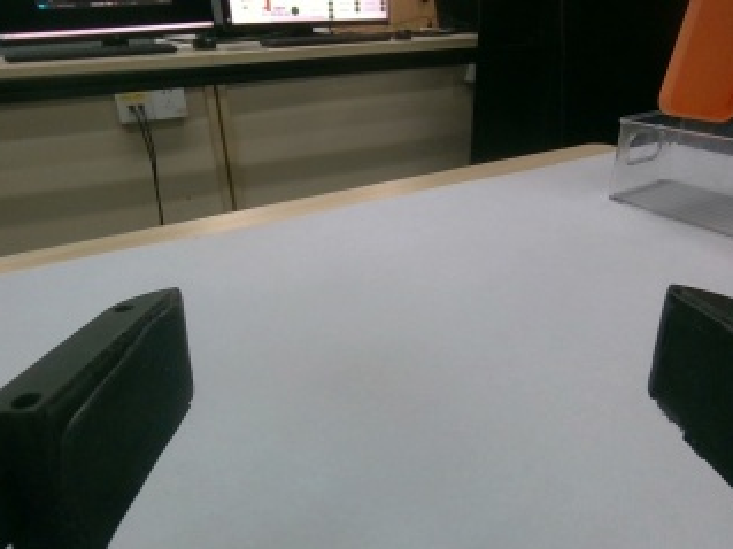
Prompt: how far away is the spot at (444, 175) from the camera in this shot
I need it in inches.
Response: 23.7 inches

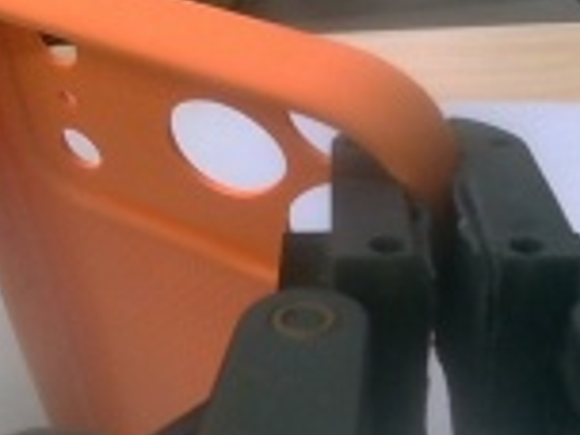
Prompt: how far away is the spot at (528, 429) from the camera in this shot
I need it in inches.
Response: 3.1 inches

